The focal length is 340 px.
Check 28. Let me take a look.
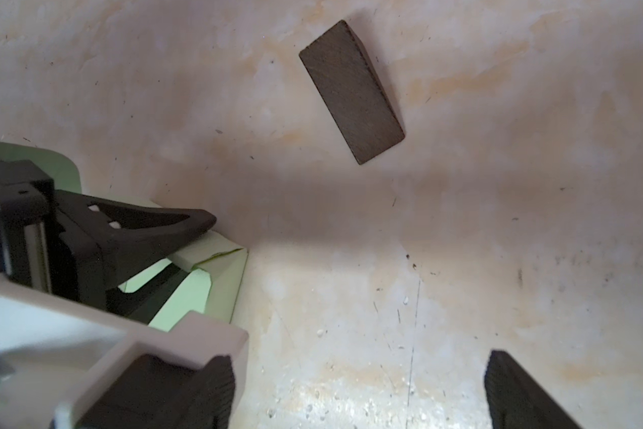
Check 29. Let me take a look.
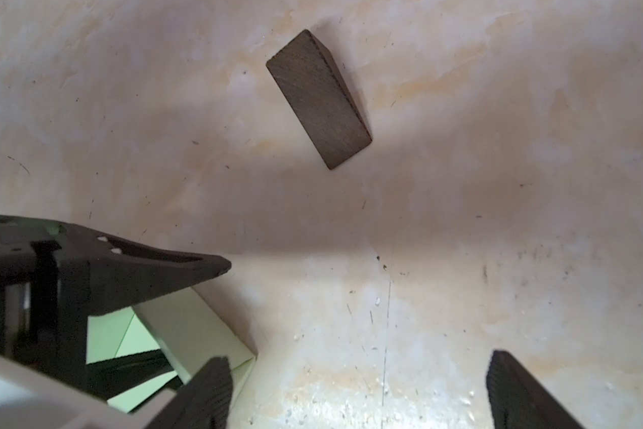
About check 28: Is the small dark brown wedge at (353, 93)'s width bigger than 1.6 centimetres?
Yes

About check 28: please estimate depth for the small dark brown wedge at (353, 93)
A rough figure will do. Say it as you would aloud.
Eighteen centimetres

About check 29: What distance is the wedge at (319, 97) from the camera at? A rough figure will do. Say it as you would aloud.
Eighteen centimetres

